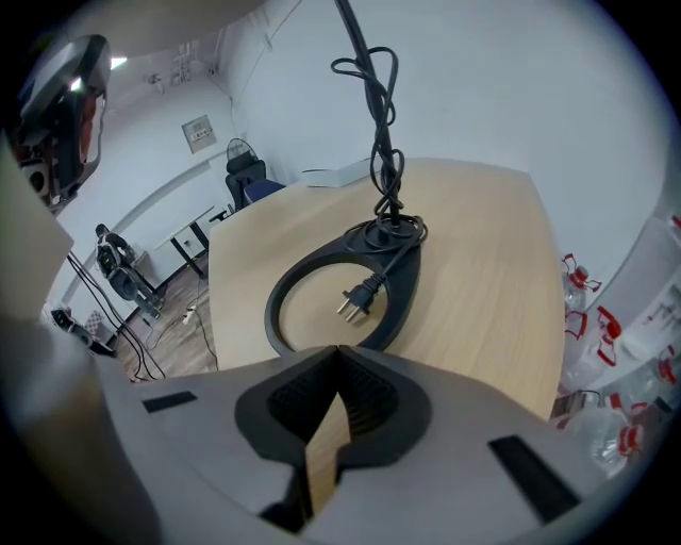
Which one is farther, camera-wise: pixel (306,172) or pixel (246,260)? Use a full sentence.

For pixel (306,172) versus pixel (246,260), the deeper object is pixel (306,172).

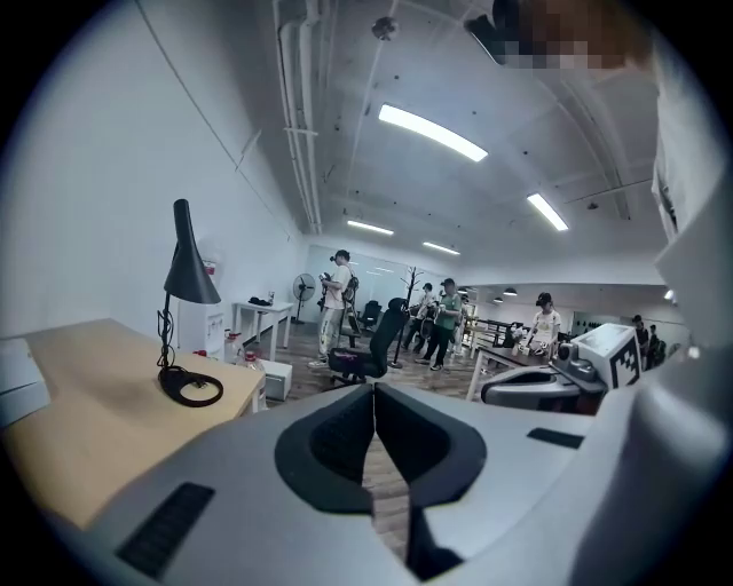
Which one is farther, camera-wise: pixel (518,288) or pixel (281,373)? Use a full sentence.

For pixel (518,288) versus pixel (281,373), the deeper object is pixel (518,288).

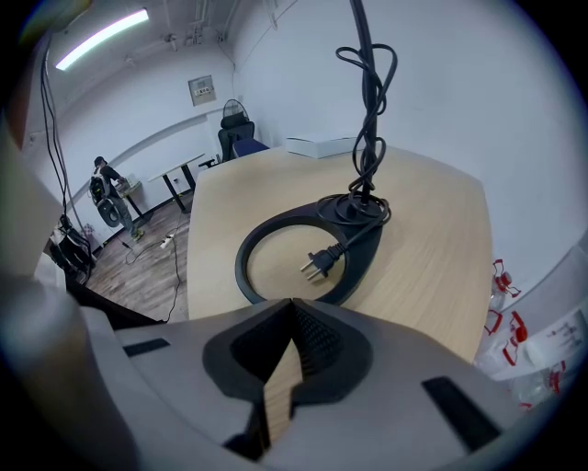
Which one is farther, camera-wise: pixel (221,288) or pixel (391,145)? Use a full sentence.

For pixel (221,288) versus pixel (391,145), the deeper object is pixel (391,145).

